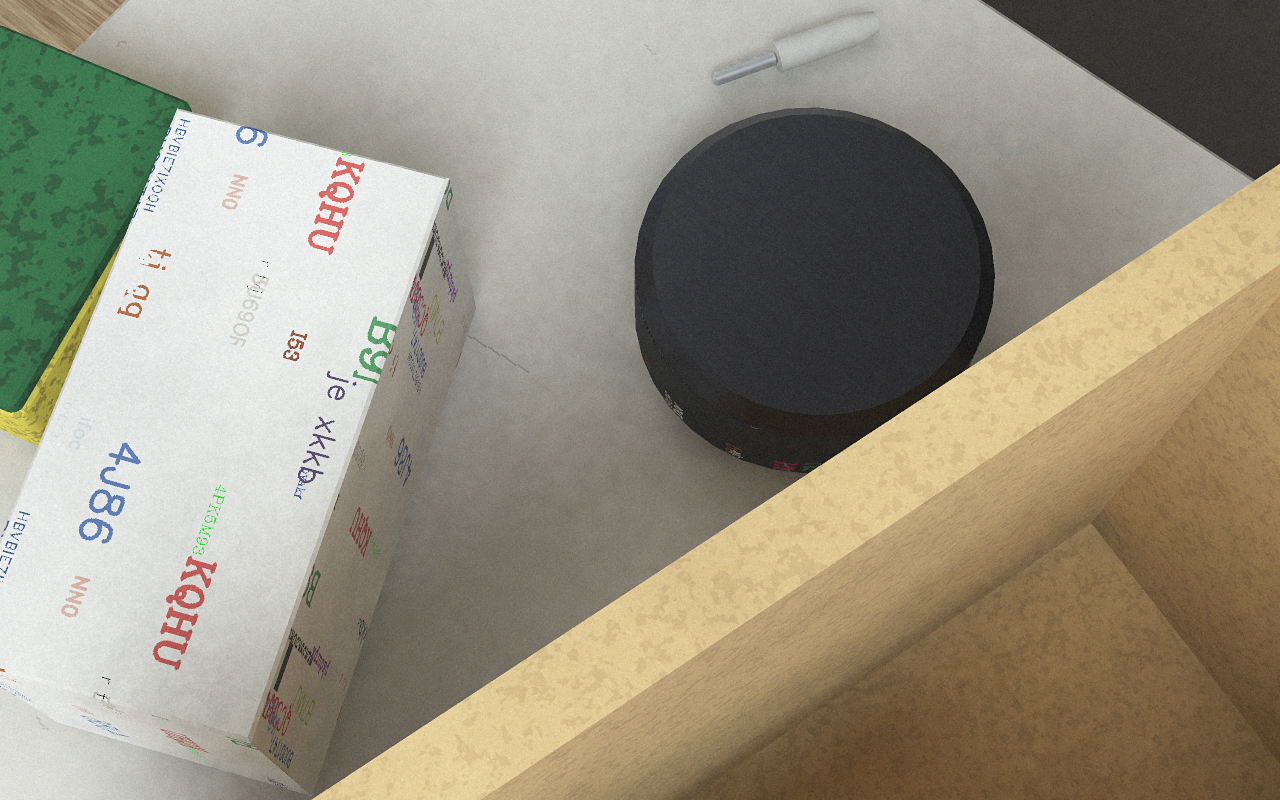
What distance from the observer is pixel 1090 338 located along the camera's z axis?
0.286m

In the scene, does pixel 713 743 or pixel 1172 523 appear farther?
pixel 1172 523

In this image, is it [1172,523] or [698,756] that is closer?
[698,756]

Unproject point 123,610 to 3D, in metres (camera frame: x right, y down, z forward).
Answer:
(-0.102, 0.042, 0.369)

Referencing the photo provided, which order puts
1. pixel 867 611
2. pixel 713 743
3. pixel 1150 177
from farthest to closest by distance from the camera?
pixel 1150 177
pixel 713 743
pixel 867 611

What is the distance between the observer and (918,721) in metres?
0.433

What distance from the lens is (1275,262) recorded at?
0.952ft

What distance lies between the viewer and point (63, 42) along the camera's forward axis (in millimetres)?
1439

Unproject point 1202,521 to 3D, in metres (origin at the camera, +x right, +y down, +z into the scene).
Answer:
(0.119, 0.026, 0.394)

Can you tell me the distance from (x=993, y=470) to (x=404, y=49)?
259 mm

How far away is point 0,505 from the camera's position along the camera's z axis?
0.453m

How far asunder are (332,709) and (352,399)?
0.273 feet

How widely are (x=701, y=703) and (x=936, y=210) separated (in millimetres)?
172

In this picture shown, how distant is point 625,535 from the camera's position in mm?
451

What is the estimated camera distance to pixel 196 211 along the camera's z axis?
0.398 meters

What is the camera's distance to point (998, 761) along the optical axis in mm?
430

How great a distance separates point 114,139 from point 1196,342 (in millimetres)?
266
